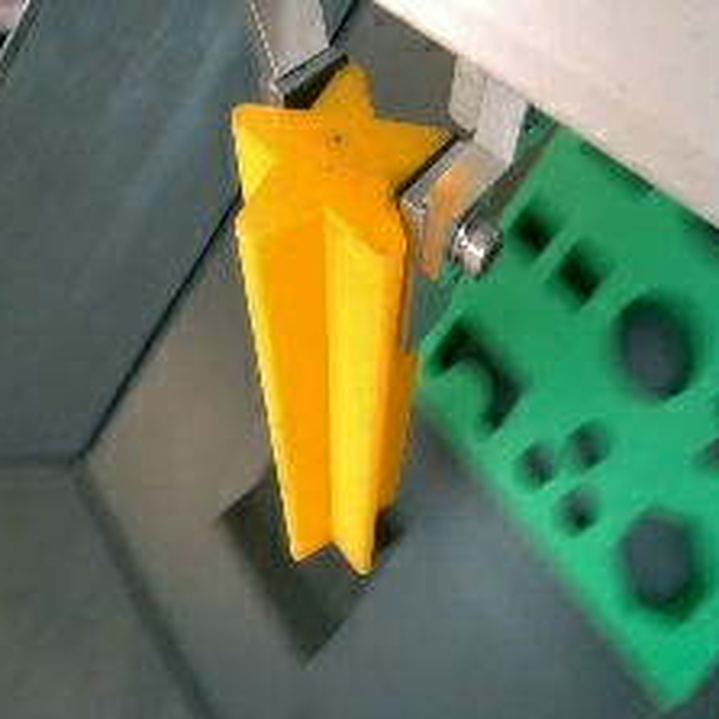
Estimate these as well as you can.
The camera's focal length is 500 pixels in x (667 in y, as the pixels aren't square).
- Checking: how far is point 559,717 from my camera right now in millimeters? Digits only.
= 363
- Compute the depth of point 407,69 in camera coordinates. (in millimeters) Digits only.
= 456
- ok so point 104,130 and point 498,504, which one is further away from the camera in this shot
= point 104,130
